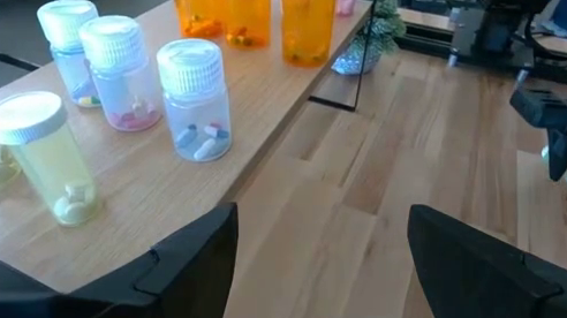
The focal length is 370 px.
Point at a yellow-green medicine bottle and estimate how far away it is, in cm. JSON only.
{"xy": [25, 119], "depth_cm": 14.4}
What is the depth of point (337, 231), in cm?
36.2
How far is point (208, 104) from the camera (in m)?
0.18
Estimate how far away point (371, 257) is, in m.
0.34
